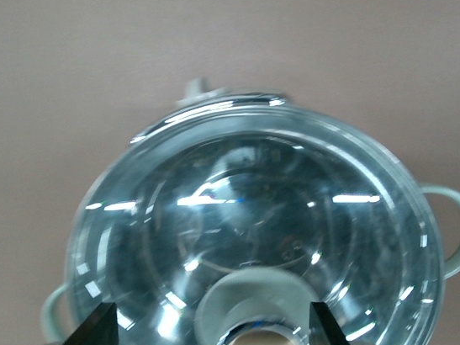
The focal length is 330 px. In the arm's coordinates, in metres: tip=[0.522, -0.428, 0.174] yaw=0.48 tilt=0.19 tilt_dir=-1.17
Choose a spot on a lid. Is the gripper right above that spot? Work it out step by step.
Lid: pixel (251, 208)
Spot straight below the gripper: (216, 286)
Gap right in the image ≈ 0.022 m
Gap up in the image ≈ 0.019 m
Image right, in the arm's axes = (cos(yaw), sin(yaw)) = (cos(0.48), sin(0.48)) = (0.887, 0.462)
Image up, in the arm's axes = (-sin(yaw), cos(yaw)) = (-0.462, 0.887)
Move = gap right × image right + gap up × image up = 0.022 × (0.887, 0.462) + 0.019 × (-0.462, 0.887) = (0.011, 0.027) m
Target = tip + move = (0.522, -0.428) + (0.011, 0.027) = (0.533, -0.401) m
Length of the move = √(0.011² + 0.027²) = 0.029 m
Lined up (within 0.02 m)? 0.029 ≥ 0.02, so no
